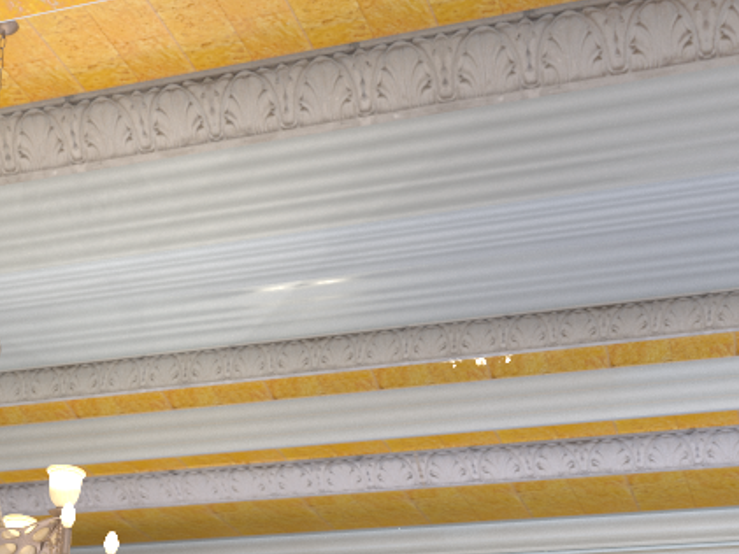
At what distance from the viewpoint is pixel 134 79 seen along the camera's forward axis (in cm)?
572

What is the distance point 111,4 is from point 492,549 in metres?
2.62

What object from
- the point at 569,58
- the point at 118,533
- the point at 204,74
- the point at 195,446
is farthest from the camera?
the point at 118,533

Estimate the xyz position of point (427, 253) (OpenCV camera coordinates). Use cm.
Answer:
(21, -7, 569)

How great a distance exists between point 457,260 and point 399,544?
4.69ft

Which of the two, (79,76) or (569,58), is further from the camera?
(79,76)

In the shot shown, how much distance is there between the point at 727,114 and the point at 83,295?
8.19 feet

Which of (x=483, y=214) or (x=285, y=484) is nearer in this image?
(x=483, y=214)

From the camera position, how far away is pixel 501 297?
571 centimetres

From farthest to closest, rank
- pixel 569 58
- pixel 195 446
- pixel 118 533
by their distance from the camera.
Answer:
pixel 118 533, pixel 195 446, pixel 569 58

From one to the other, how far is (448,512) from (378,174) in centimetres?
154

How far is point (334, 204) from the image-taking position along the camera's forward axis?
558cm

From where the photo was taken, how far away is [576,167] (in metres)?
5.33

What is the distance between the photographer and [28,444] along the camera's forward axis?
6.34 metres

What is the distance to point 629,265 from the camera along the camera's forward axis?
5559 mm

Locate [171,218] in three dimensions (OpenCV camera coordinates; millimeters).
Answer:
(-730, -206, 5759)

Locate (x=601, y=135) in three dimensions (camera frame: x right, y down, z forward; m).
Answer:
(0.75, -0.43, 5.29)

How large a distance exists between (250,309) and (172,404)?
0.52 meters

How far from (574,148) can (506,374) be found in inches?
34.7

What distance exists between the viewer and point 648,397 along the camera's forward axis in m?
5.57

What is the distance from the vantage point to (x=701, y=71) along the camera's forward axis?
519 cm

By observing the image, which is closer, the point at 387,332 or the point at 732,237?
the point at 732,237

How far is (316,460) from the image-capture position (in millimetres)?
6057
